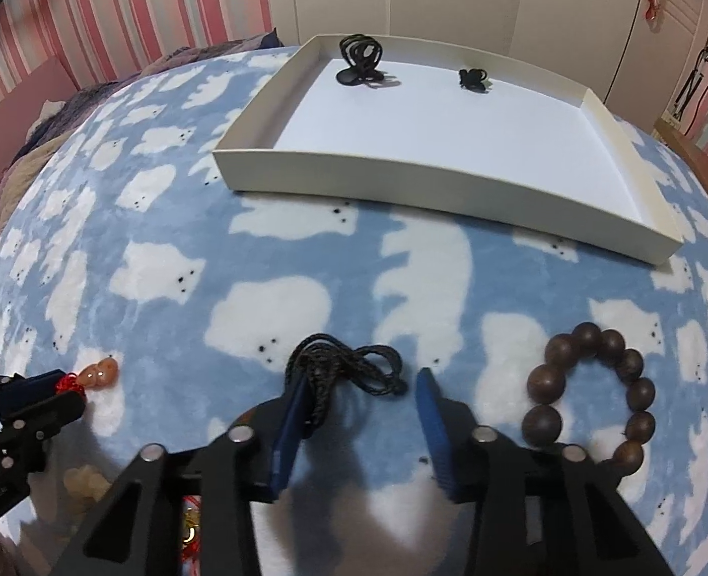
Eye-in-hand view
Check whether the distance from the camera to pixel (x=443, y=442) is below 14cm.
Yep

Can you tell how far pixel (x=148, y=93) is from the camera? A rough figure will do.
About 0.30m from the camera.

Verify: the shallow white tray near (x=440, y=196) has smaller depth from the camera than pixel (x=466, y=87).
Yep

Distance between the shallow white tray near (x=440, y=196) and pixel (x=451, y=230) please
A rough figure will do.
Around 0.02m.

